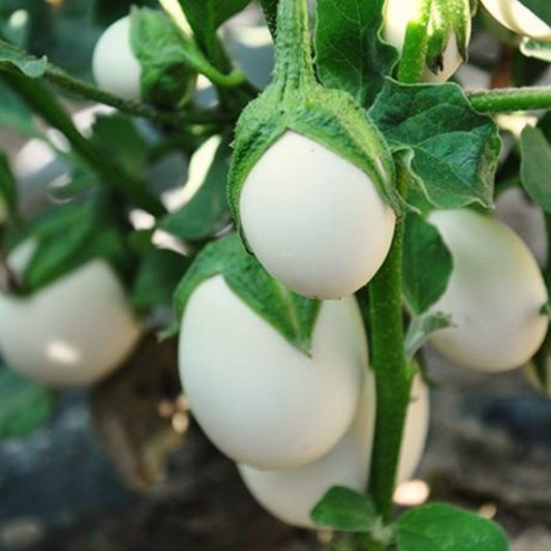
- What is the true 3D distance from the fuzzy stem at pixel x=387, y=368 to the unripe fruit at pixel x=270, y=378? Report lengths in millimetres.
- ~32 millimetres
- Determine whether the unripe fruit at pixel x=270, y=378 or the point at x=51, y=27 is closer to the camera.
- The unripe fruit at pixel x=270, y=378
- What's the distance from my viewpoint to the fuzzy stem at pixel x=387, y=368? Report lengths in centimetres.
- ~49.3 centimetres
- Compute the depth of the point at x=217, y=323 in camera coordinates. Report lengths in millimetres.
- ~502 millimetres
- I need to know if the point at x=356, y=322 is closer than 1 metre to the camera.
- Yes
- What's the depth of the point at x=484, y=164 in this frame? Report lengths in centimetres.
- ~43.7 centimetres
